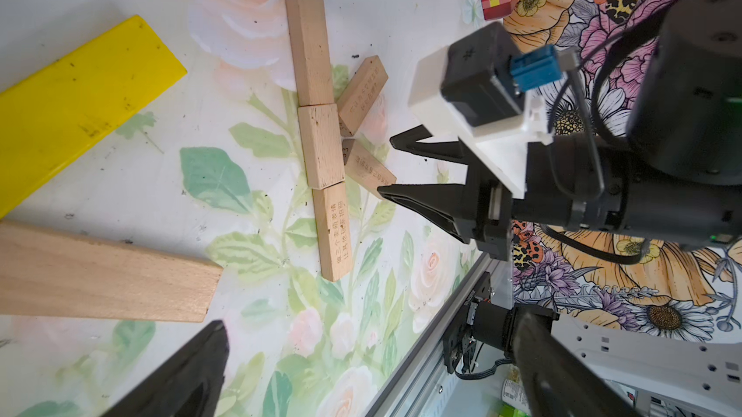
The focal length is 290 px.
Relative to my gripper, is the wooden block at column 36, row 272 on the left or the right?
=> left
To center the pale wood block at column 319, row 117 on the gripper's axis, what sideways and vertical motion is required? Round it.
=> 4 cm left, then 2 cm up
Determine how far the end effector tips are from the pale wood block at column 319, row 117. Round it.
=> 16 cm
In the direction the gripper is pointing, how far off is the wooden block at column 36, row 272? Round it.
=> 2 cm
